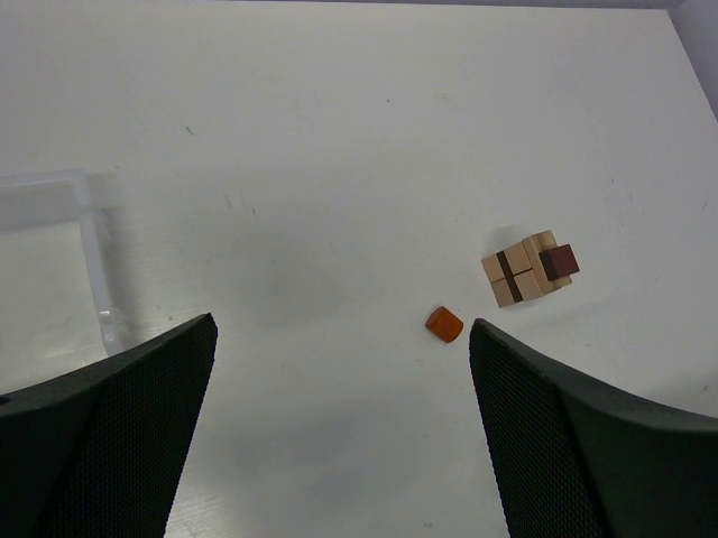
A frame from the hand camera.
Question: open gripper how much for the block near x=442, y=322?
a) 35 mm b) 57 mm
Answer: a) 35 mm

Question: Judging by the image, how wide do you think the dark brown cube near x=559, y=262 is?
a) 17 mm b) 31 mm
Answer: b) 31 mm

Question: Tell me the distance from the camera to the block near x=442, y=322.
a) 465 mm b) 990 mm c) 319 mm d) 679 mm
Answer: a) 465 mm

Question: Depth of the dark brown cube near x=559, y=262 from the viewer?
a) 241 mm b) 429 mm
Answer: b) 429 mm

